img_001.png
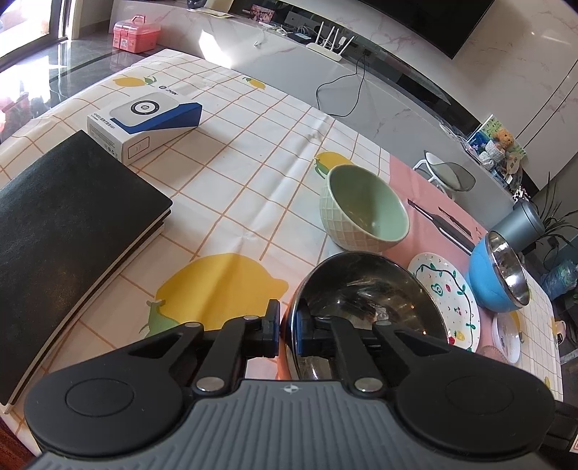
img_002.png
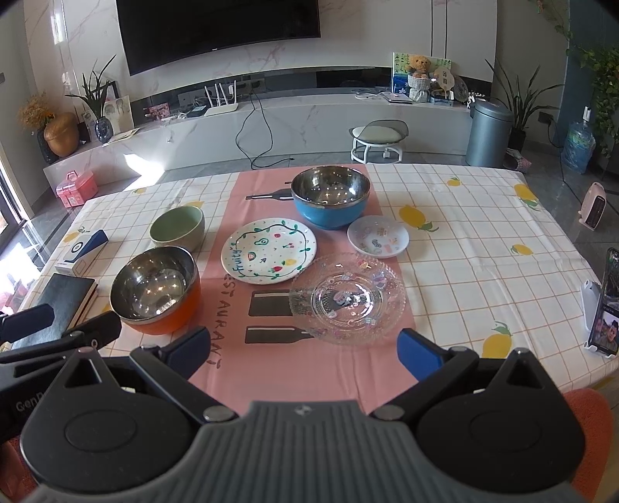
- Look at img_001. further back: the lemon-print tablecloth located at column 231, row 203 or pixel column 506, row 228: Pixel column 506, row 228
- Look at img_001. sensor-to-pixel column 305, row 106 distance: 44 centimeters
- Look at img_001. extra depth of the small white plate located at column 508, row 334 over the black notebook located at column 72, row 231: 17 centimeters
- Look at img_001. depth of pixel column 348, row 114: 133 centimeters
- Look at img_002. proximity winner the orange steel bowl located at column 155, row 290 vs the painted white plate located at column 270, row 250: The orange steel bowl
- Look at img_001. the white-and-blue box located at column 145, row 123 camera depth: 22 centimeters
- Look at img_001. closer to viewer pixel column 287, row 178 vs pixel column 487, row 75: Pixel column 287, row 178
